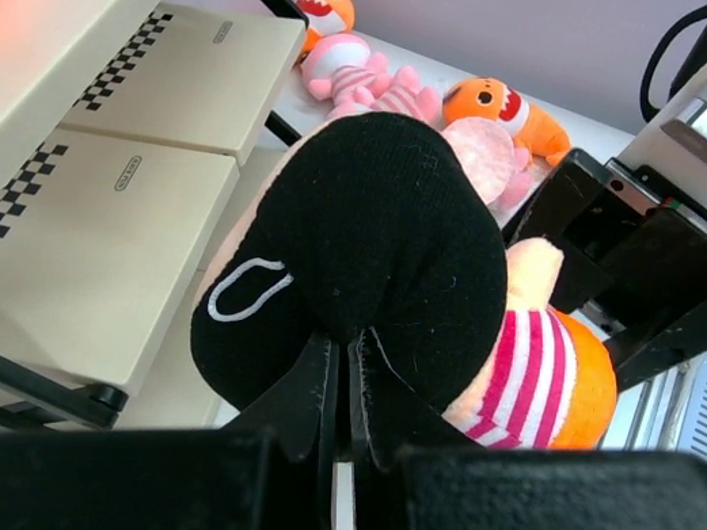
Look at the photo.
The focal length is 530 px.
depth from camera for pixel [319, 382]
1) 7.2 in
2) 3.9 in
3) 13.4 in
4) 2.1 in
2) 3.9 in
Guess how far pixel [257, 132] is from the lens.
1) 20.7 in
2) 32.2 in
1) 20.7 in
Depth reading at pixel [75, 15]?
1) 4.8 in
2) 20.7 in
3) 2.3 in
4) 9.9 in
4) 9.9 in
